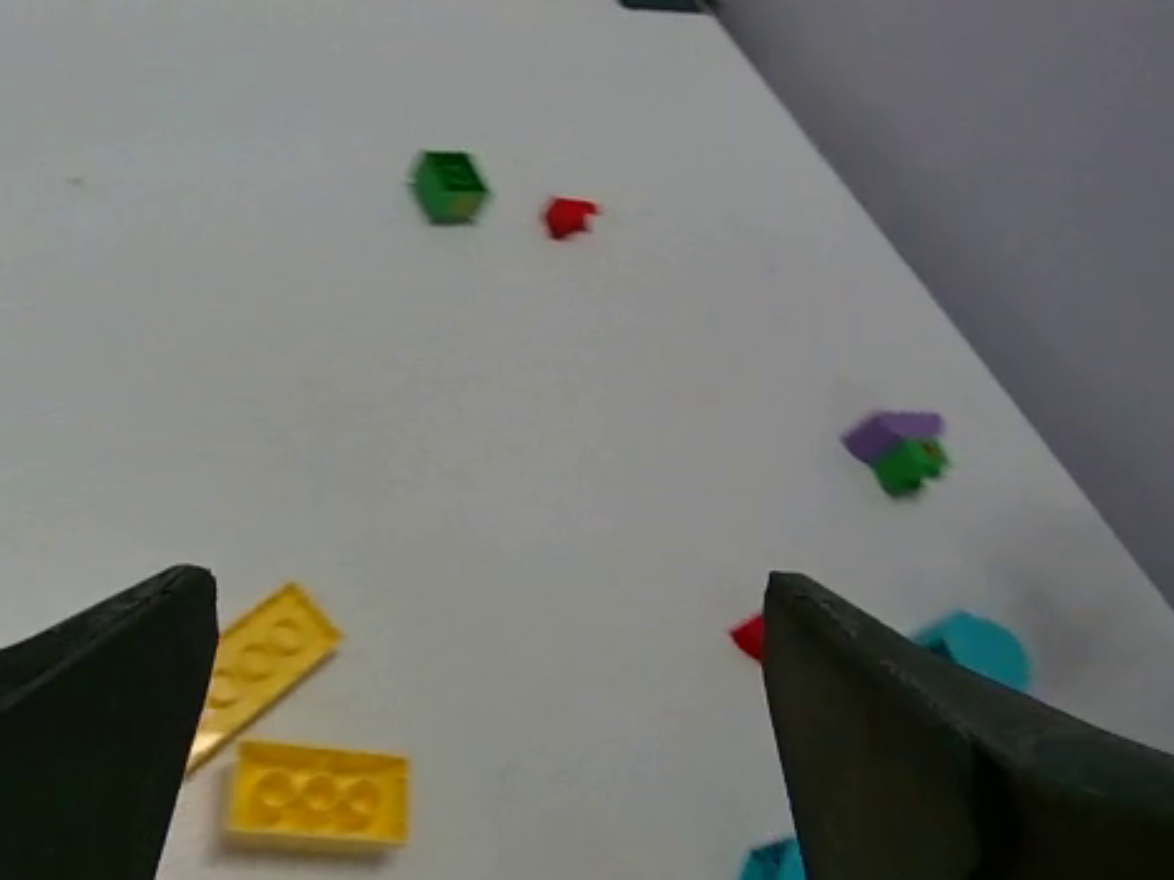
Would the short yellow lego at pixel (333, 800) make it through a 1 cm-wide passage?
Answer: No.
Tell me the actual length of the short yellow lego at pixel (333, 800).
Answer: 6.3 cm.
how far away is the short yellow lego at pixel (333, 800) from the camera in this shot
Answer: 34.2 cm.
